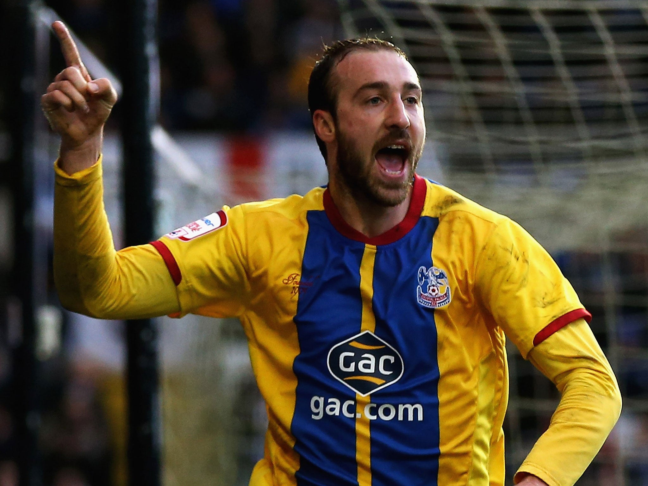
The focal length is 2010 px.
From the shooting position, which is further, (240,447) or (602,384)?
(240,447)

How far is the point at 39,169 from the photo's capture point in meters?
8.58

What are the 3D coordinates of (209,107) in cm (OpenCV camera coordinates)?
(-112, -133, 1964)

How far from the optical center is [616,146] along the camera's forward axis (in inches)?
365

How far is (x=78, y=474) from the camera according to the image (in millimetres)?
15414

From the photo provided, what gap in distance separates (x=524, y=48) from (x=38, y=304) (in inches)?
125

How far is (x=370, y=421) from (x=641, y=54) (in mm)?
4393

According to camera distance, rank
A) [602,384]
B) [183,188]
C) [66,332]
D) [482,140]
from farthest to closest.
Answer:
[66,332]
[183,188]
[482,140]
[602,384]

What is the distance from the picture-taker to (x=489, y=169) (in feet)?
34.2

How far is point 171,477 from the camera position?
37.6 feet

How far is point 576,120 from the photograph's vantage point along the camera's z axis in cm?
1020

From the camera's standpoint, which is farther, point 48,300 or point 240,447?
point 48,300

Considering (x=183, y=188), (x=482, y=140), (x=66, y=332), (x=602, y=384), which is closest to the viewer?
(x=602, y=384)

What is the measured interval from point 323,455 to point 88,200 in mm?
890

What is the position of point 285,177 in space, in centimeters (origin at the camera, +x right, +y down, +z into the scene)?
(-25, -42, 1291)

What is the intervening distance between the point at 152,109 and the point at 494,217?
1922mm

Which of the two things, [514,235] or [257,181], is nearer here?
[514,235]

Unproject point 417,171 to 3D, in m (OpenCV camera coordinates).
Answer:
(0.50, -0.38, 10.70)

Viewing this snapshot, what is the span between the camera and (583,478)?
516 inches

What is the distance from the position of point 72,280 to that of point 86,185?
12.4 inches

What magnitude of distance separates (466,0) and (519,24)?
32 cm

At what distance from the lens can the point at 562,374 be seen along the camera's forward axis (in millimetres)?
4762

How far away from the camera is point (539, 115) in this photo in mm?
10953
